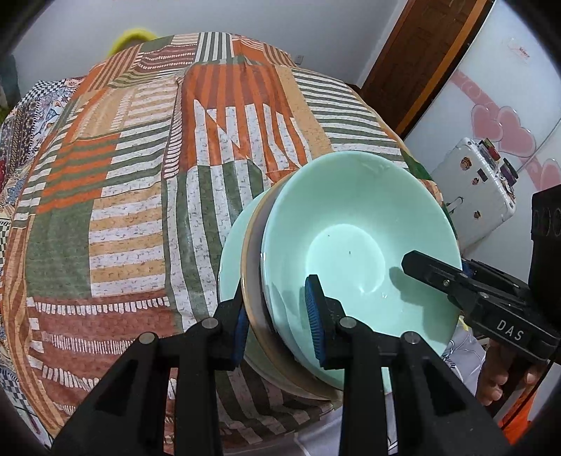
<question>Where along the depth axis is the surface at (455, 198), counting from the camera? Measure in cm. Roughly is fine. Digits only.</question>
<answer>66</answer>
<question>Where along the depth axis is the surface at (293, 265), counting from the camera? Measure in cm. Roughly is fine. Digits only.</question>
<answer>13</answer>
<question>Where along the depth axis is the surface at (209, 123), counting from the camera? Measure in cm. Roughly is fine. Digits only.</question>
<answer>20</answer>
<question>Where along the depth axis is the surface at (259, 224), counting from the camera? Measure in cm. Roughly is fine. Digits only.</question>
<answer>11</answer>
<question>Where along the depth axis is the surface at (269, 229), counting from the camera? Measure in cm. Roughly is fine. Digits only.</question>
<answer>10</answer>
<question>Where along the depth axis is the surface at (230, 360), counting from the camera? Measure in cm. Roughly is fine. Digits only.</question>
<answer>6</answer>
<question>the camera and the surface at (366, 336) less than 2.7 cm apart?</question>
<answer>No</answer>
